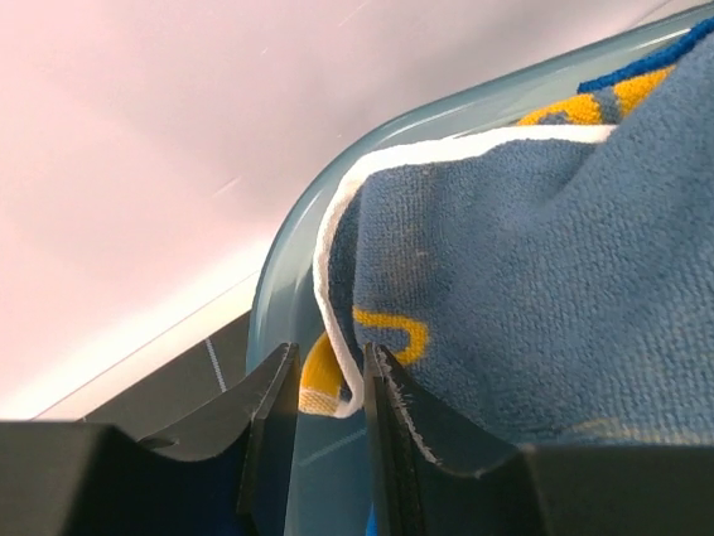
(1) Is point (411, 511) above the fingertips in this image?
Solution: No.
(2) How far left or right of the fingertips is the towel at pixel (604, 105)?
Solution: 7.0 centimeters to the right.
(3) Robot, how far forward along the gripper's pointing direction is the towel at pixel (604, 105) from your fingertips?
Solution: 3.5 centimeters.
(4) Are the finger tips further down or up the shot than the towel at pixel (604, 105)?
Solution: Down.
